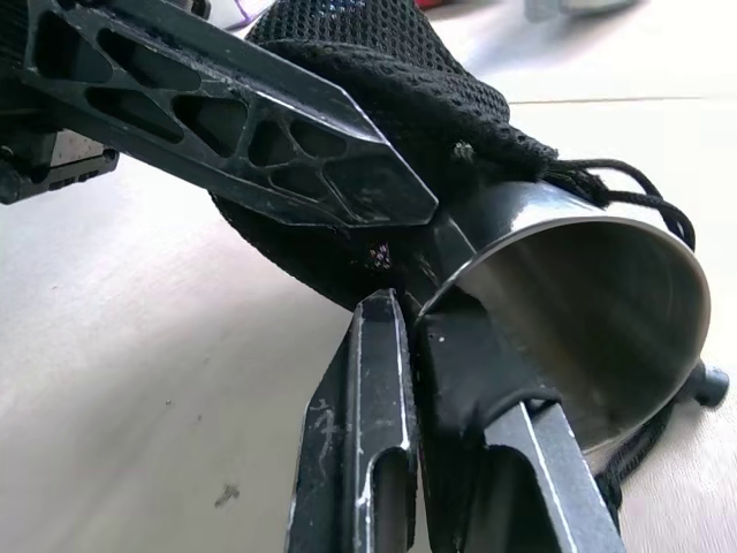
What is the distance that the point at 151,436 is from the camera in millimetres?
164

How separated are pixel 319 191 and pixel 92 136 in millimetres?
41

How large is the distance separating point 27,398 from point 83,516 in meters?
0.08

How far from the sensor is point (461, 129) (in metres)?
0.09

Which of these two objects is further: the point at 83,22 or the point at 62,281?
the point at 62,281

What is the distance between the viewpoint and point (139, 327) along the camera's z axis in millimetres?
213

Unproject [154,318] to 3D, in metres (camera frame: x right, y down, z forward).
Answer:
(-0.098, 0.020, 0.214)

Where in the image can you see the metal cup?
(587, 324)

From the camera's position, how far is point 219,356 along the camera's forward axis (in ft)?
0.59

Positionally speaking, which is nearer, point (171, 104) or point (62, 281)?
point (171, 104)

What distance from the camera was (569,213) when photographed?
0.08 m

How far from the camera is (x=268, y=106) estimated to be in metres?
0.07

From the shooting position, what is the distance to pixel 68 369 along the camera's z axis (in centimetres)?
20.8

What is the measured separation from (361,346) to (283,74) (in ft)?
0.15

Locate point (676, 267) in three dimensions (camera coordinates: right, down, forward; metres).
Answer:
(0.056, -0.002, 0.080)

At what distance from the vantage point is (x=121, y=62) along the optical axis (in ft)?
0.24

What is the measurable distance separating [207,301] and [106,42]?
148mm

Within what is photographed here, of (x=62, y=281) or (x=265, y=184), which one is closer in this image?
(x=265, y=184)
